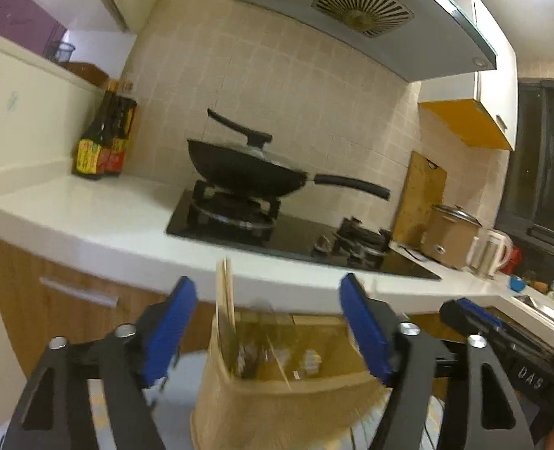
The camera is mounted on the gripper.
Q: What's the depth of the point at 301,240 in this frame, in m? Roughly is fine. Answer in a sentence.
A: Relative to the camera, the point at 301,240 sits at a depth of 0.60 meters.
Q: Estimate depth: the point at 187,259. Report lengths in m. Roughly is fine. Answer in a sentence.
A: The distance between the lens and the point at 187,259 is 0.33 meters.
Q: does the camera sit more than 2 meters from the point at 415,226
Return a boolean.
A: False
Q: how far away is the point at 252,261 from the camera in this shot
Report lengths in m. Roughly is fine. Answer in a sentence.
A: Measured from the camera, the point at 252,261 is 0.40 meters away.
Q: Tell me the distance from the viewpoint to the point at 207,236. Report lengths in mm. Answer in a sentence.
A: The z-distance from the camera to the point at 207,236 is 422 millimeters.
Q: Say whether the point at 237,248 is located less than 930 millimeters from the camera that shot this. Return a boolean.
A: True
